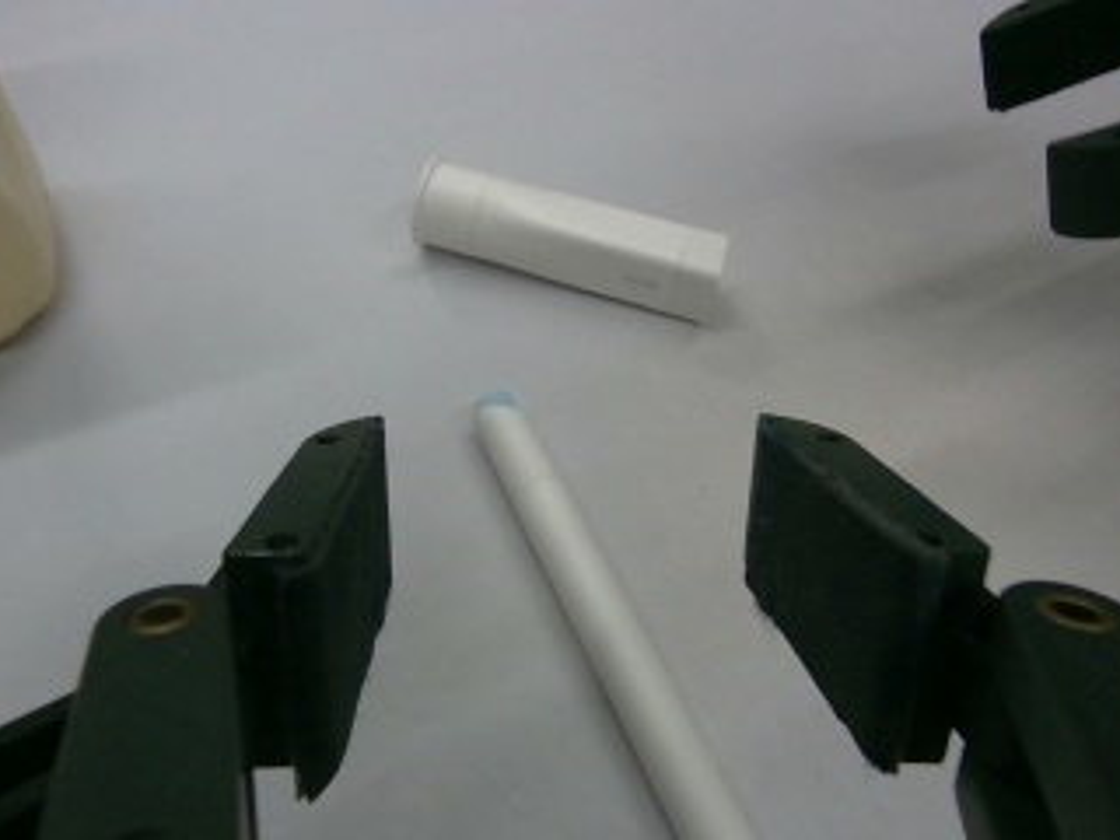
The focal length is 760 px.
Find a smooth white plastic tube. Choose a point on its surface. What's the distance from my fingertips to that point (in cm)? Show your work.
Where the fingertips would meet: at (574, 471), depth ~ 11.4 cm
Smooth white plastic tube: at (684, 775), depth ~ 13.7 cm
Forward = object depth - fingertip depth = 13.7 - 11.4 = 2.3 cm
Right of the fingertips ~ 2.2 cm
Down from the fingertips ~ 5.7 cm
Straight-line distance = sqrt(forward**2 + right**2 + down**2) = sqrt(2.3**2 + 2.2**2 + 5.7**2) = 6.5 cm
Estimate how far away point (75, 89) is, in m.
0.283
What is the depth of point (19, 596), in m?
0.162
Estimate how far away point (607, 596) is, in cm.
15.8
